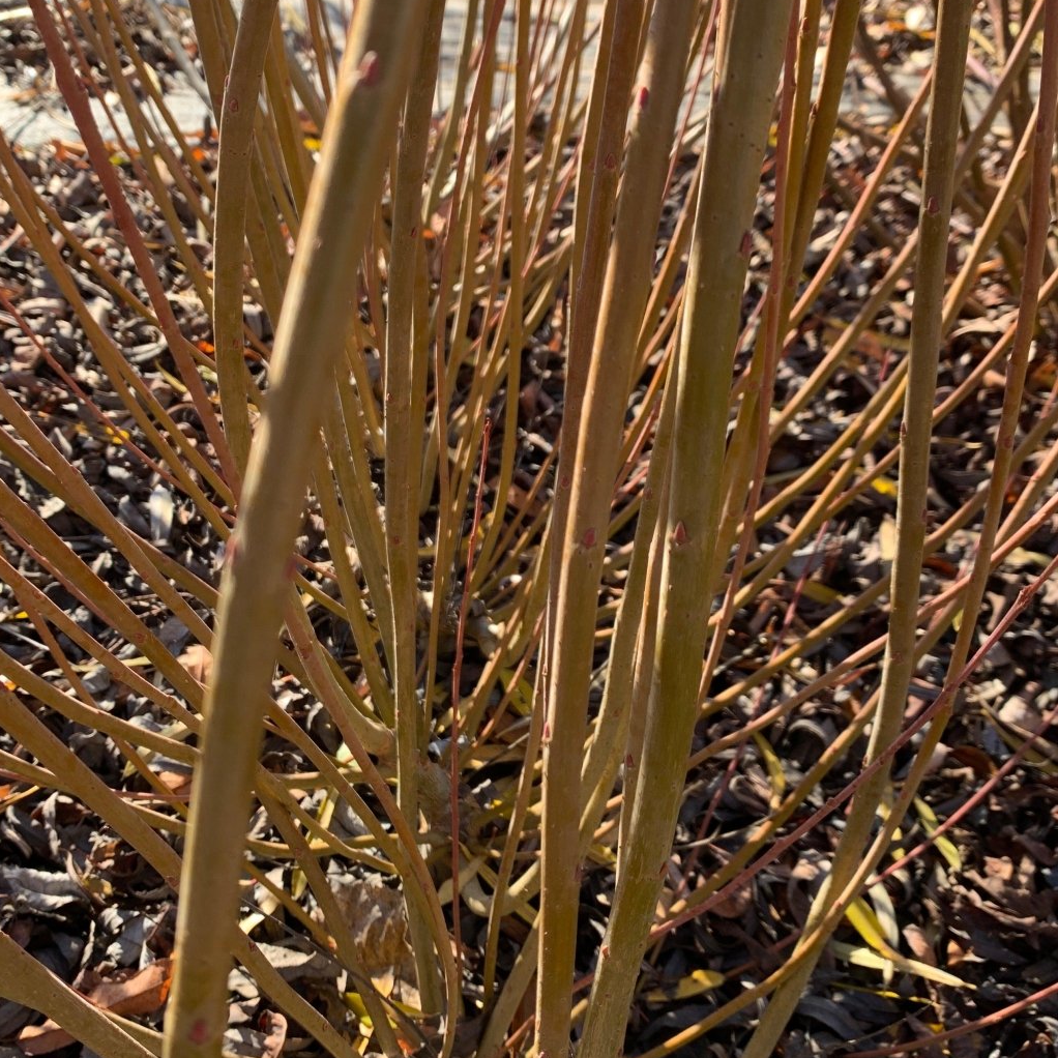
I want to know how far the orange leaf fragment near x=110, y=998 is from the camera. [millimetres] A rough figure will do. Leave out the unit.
687
